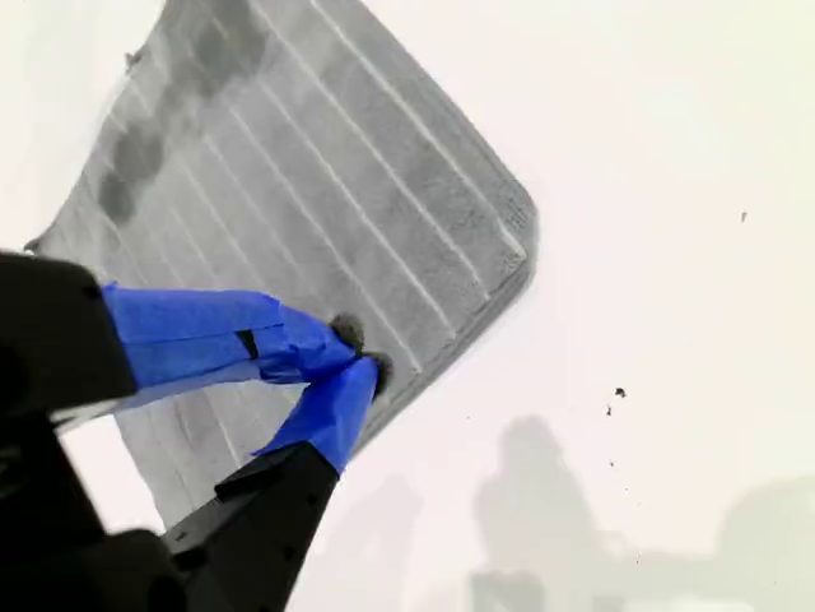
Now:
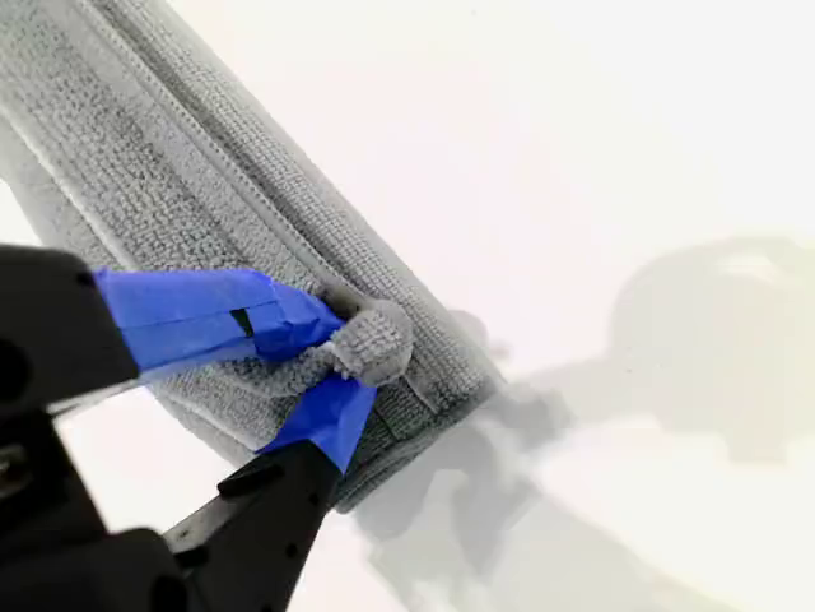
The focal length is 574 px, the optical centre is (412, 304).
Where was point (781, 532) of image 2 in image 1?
out of view
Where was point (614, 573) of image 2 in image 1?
out of view
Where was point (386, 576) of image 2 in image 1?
out of view
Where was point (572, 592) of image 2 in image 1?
out of view
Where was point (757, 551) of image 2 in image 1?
out of view
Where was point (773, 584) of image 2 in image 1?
out of view
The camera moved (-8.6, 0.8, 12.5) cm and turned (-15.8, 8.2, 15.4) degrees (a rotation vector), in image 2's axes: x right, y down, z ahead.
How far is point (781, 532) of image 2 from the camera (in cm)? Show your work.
In image 1: out of view, so can't triangulate
Estimated depth ~ 16.1 cm
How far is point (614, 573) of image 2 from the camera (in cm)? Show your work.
In image 1: out of view, so can't triangulate
Estimated depth ~ 18.1 cm
